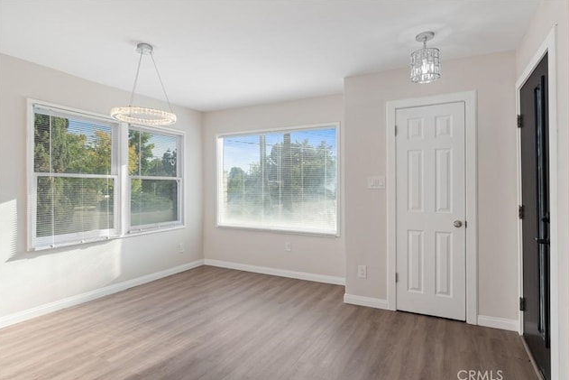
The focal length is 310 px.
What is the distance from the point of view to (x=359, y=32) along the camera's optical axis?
2499mm

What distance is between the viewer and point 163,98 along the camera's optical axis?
14.5 feet

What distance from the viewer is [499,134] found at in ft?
9.36

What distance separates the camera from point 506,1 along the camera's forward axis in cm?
209

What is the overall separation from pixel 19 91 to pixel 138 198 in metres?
1.73

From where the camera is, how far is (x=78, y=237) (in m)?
3.56

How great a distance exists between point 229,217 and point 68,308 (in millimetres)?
2420

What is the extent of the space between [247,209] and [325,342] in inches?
107

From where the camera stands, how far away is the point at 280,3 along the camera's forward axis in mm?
2096

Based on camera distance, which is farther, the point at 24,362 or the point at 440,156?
the point at 440,156

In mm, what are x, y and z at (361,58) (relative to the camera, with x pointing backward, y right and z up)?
(-3009, 741, 1274)

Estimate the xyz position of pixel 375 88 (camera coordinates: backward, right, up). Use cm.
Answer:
(-338, 99, 111)

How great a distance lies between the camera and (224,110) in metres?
5.05

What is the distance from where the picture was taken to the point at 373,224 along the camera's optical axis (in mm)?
3409

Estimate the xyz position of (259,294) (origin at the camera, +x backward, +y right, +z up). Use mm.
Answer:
(-3785, -309, -1278)

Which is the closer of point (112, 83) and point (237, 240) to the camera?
point (112, 83)

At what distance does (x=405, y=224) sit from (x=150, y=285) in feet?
10.9

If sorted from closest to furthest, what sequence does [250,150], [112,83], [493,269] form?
[493,269]
[112,83]
[250,150]

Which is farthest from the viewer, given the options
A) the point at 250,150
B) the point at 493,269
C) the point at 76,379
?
the point at 250,150

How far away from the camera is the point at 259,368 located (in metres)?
2.23

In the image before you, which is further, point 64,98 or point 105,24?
point 64,98

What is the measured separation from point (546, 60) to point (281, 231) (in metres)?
3.43

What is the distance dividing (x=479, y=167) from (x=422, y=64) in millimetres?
1190
